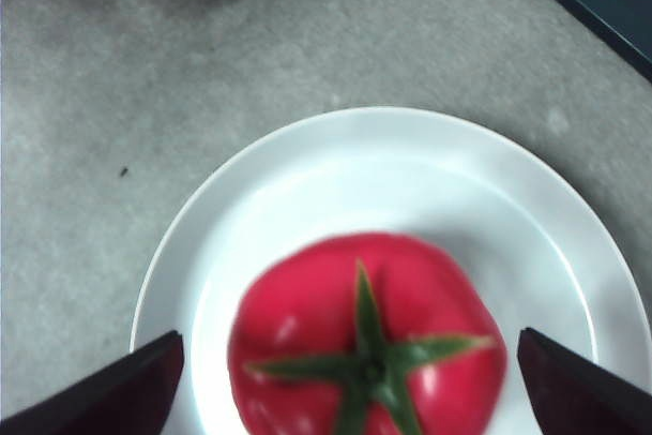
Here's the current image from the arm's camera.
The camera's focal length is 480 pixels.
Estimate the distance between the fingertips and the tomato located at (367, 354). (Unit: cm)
roughly 0.4 cm
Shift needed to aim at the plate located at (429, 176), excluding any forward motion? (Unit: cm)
right: 3.0 cm, then up: 2.3 cm
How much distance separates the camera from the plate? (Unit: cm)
roughly 19.0 cm
